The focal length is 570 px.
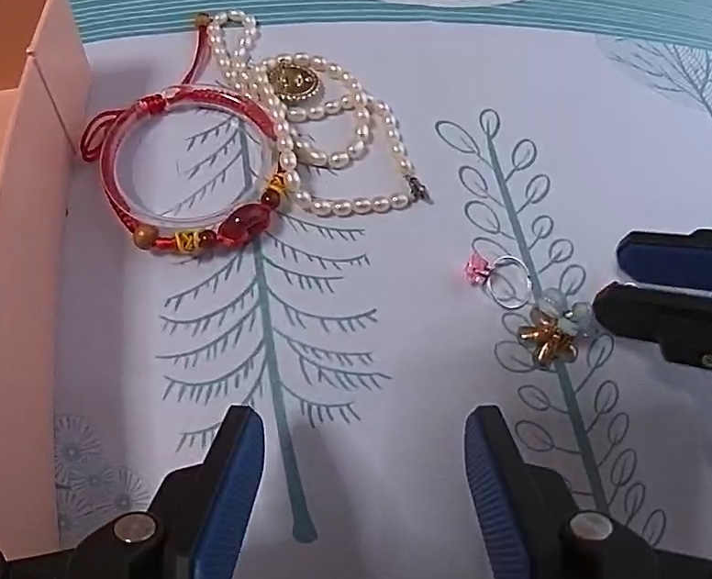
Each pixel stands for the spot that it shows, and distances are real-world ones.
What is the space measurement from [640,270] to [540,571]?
0.119 m

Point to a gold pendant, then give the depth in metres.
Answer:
(293,83), 0.192 metres

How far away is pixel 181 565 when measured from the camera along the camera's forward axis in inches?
2.76

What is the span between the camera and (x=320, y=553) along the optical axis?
139 mm

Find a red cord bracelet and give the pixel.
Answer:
(189, 174)

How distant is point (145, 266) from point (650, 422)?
169 millimetres

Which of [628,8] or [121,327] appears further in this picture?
[628,8]

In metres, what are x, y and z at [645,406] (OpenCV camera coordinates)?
(0.096, 0.040, 0.167)

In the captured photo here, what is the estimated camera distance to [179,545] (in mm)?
74

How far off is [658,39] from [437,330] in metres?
0.211

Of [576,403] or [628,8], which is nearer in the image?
[576,403]

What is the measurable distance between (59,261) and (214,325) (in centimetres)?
5.4

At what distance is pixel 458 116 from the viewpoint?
0.201 m

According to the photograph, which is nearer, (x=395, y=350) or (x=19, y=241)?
(x=19, y=241)

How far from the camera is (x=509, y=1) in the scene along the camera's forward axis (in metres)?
0.234

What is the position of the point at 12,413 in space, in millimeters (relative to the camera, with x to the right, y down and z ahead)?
(-81, 30, 114)

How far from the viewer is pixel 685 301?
0.136m

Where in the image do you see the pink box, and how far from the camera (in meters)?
(50, 202), 0.149 meters

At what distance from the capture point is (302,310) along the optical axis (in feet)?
0.540

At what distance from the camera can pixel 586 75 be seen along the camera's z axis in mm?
222
